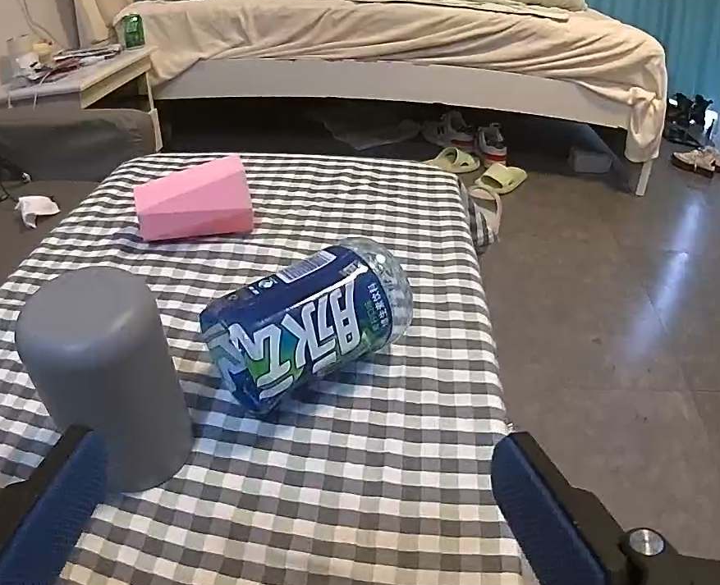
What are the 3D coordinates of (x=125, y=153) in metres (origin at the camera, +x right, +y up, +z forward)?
(-0.484, 0.294, 0.946)

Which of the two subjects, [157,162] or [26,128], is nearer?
[157,162]

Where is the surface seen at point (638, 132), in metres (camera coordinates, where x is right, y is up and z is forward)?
(1.000, 0.555, 1.537)

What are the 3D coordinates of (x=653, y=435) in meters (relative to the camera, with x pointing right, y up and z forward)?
(0.607, -0.286, 0.880)

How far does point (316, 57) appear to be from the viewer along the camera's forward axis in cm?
153.6

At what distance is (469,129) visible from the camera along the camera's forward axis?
6.111 ft

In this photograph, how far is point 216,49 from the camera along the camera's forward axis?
5.075ft

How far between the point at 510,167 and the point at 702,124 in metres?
2.256

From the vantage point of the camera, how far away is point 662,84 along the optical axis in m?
1.446

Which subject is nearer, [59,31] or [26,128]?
[26,128]

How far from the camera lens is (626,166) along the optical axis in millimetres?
1755

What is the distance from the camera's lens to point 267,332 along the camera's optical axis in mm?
244

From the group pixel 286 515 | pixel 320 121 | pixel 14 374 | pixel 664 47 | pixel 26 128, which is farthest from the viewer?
pixel 664 47

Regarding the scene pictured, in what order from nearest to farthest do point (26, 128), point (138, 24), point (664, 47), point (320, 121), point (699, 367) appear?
point (26, 128)
point (699, 367)
point (138, 24)
point (320, 121)
point (664, 47)

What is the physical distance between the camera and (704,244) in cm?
149.5

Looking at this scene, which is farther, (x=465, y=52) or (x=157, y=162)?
(x=465, y=52)

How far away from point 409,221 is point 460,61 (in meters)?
1.293

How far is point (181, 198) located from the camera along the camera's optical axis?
0.390m

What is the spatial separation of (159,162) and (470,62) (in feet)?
4.201

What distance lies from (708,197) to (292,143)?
1823 millimetres

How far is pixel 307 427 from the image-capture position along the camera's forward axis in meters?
0.273

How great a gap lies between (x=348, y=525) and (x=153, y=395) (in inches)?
4.38

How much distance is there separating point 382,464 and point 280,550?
7.1cm
